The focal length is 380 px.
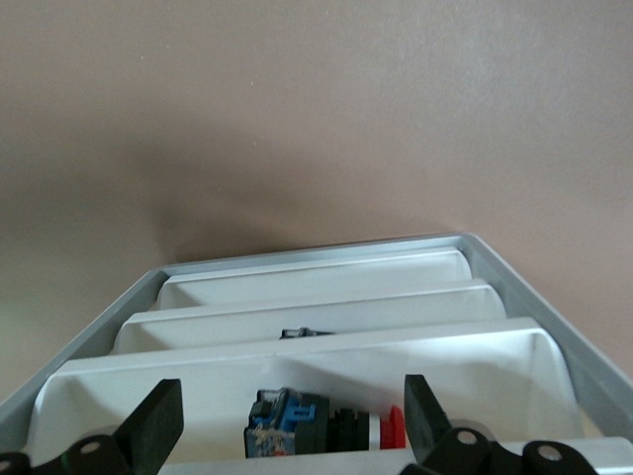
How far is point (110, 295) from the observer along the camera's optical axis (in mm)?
370

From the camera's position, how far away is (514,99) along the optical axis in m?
0.281

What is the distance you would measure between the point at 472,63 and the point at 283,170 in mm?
162

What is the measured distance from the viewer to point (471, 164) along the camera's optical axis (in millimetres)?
300

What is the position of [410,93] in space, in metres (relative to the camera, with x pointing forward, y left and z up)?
(0.286, -0.068, 0.111)

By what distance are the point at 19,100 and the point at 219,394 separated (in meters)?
0.294

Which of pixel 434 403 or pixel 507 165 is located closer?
pixel 434 403

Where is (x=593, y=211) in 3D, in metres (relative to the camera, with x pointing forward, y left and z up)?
(0.306, -0.221, 0.025)

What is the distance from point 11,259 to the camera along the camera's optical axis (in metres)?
0.363

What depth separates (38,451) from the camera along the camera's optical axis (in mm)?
182

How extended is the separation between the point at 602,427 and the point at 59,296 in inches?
16.96

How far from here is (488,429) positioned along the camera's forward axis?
0.625 feet

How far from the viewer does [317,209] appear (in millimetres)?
323

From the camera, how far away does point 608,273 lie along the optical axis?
324 millimetres

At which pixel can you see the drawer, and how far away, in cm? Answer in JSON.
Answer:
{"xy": [301, 365], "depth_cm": 19.2}

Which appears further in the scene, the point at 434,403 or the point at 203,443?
the point at 203,443

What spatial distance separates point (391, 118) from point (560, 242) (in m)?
0.176

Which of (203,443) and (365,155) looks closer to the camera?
(203,443)
